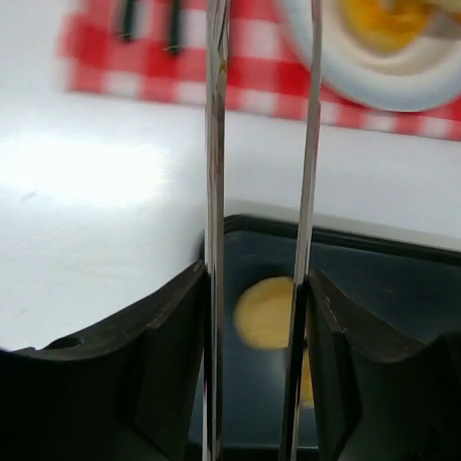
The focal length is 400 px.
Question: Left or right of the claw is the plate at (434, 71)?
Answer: right

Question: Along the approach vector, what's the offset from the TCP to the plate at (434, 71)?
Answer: about 24.6 centimetres

